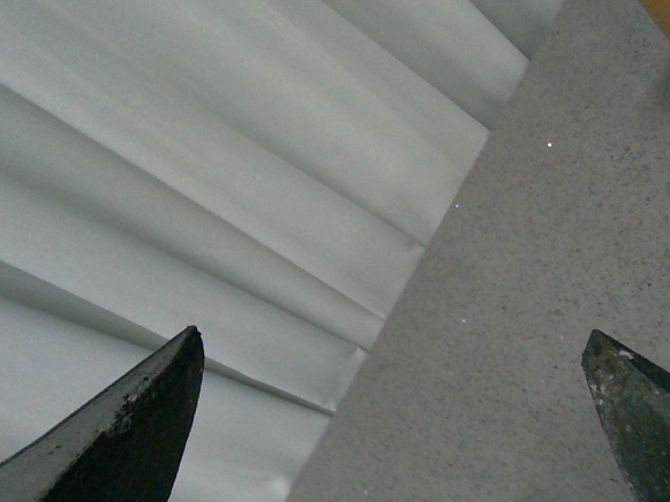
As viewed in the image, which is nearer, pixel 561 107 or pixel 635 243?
pixel 635 243

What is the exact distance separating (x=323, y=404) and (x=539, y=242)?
306 millimetres

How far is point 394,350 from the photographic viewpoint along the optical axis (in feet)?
1.693

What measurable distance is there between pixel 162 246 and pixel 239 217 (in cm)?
8.3

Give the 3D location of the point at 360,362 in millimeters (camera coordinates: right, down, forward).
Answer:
(31, 136, 563)

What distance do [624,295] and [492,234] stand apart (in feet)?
0.552

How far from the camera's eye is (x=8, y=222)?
40.4 centimetres

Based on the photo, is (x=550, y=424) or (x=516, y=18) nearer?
(x=550, y=424)

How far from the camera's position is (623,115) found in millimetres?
403

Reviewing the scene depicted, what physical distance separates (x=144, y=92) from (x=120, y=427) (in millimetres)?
422

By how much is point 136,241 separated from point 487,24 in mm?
472

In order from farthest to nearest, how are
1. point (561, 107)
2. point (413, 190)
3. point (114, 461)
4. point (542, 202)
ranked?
1. point (413, 190)
2. point (561, 107)
3. point (542, 202)
4. point (114, 461)

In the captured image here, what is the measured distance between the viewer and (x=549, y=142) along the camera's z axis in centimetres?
47.2

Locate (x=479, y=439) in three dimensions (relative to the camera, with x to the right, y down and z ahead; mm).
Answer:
(116, 151, 363)

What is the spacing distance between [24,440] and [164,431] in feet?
1.581

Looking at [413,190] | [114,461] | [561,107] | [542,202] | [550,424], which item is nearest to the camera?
[114,461]

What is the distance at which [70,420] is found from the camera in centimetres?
7.0

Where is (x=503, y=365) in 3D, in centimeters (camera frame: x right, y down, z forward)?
(14.1, 9.6, 38.0)

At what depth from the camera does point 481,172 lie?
1.805 ft

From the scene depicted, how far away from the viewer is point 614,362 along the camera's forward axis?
0.286 feet

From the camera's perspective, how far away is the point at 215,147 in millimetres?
453

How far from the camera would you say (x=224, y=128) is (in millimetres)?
461

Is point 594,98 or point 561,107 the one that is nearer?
point 594,98
